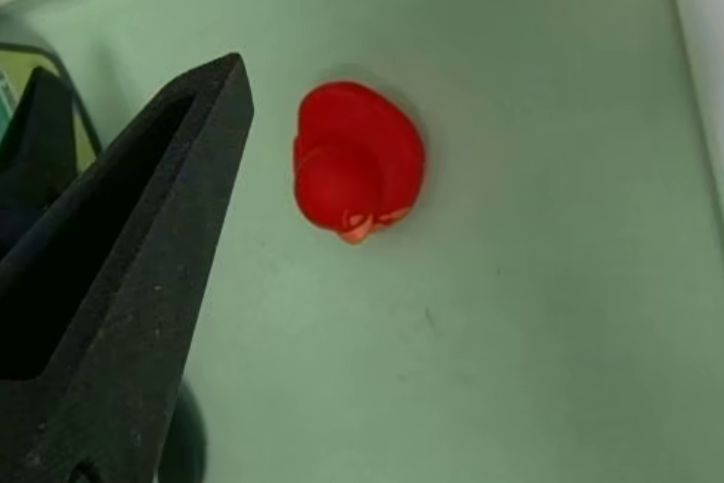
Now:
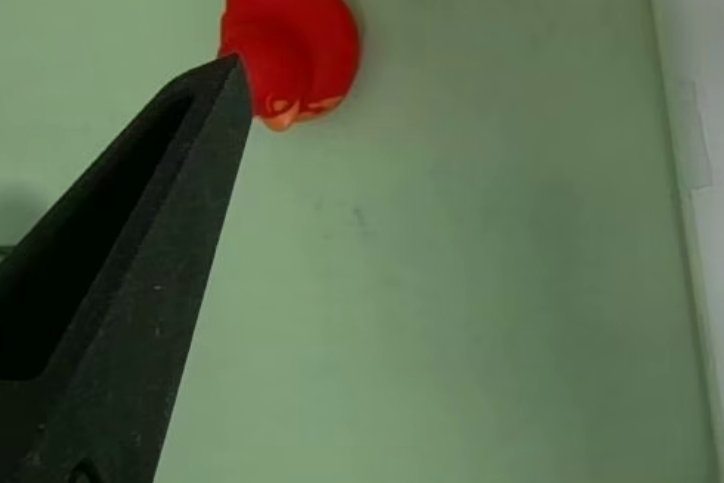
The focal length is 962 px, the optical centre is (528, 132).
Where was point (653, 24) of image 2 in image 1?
[699, 122]
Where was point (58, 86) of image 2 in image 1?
hidden
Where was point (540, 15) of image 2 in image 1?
[591, 119]
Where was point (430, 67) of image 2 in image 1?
[491, 173]
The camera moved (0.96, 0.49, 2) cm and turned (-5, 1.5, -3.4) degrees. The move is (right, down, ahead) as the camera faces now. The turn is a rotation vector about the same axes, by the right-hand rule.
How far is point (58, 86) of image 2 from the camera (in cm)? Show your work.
Same point in image 1: hidden, so can't triangulate
Depth by eye ≈ 35.1 cm
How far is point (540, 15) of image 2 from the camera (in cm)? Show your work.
Same point in image 1: (591, 119)
Lens distortion: small
Without the rotation = (591, 119) rotated by (5, -1.5, 3.4) degrees = (569, 38)
Parallax in x = 569 − 540 = 29 px
Pixels from centre = 569 − 528 = 41 px
Depth = (focal length × move right − pixels from centre × move ahead) / parallax = (962 × 0.96 − 41 × 2) / 29 = (923.52 − 82) / 29 = 841.52 / 29 = 29.0 cm
